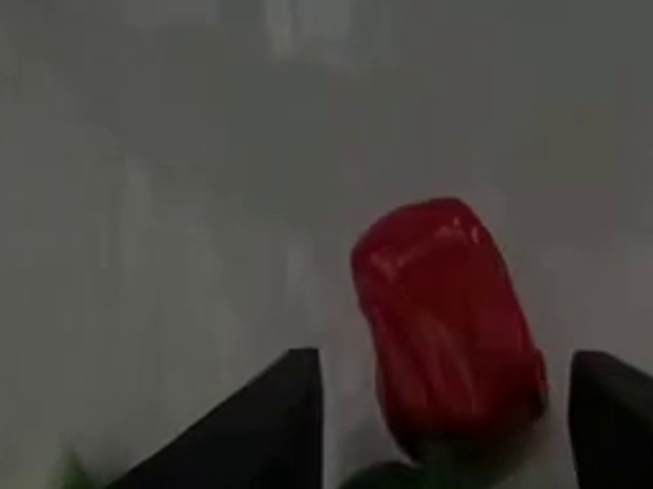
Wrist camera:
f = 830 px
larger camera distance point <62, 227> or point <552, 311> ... Point <62, 227>.
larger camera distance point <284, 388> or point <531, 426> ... Point <531, 426>.
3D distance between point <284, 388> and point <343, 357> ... 38 mm.
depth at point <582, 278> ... 124 mm.
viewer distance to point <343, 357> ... 129 mm.
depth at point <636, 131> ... 132 mm.
